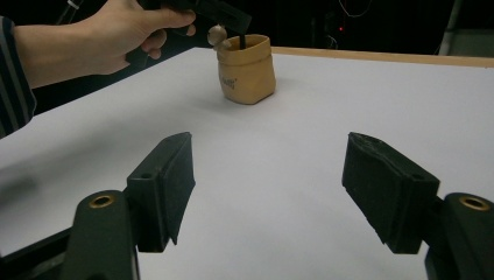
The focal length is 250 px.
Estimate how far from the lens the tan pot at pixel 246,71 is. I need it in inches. 12.8 inches.
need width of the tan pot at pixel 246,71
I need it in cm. 7.2 centimetres.
